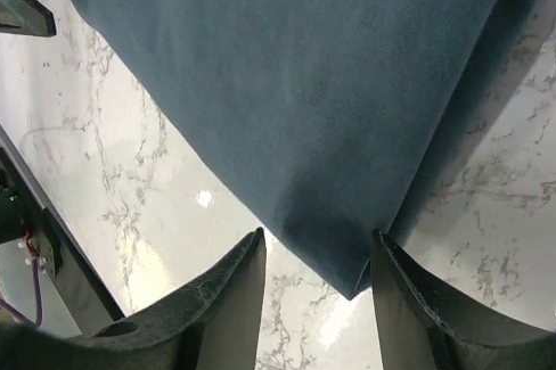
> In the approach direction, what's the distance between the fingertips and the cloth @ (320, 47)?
3.6 cm ahead.
